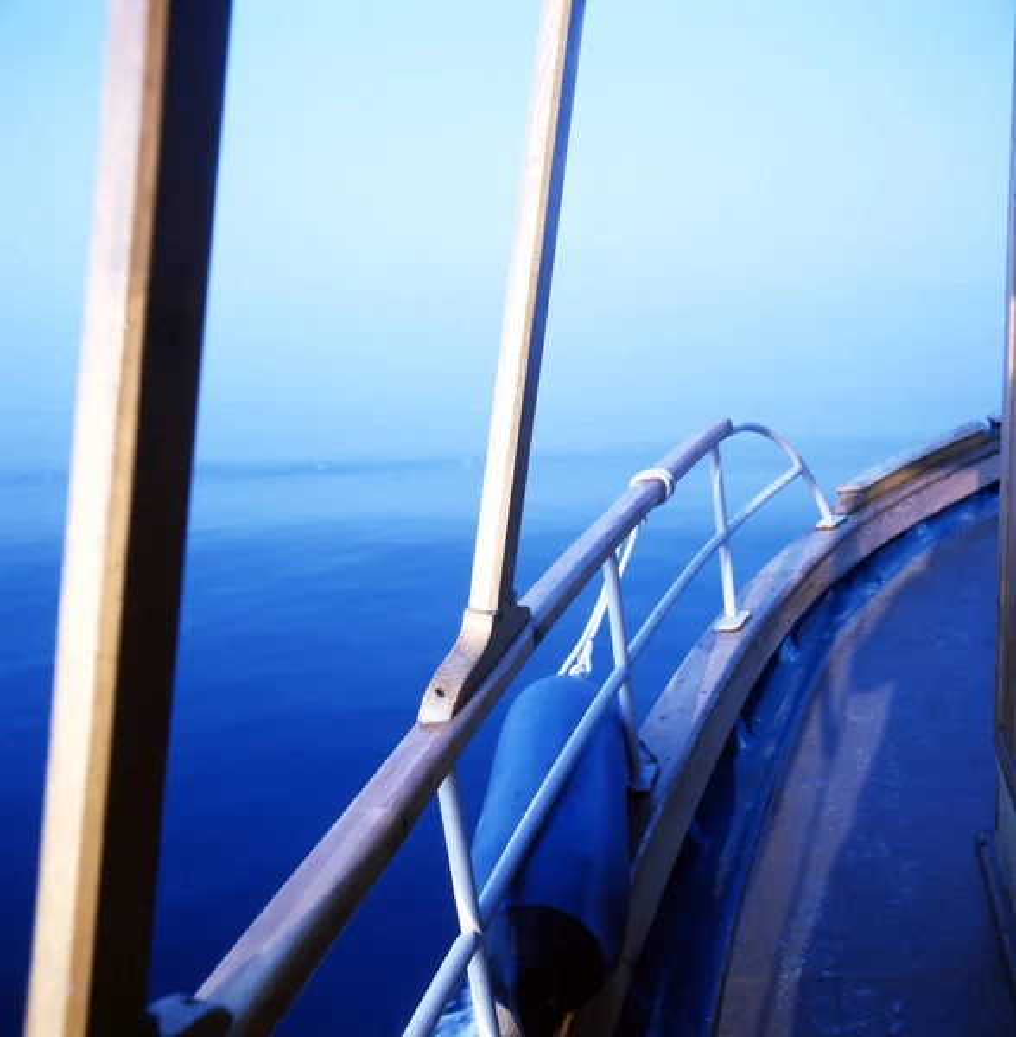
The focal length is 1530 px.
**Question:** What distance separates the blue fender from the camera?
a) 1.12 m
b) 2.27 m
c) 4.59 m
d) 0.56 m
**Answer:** b

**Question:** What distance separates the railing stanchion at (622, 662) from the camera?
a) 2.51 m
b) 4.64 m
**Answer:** a

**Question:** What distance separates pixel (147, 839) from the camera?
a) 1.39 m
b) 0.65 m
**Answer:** a

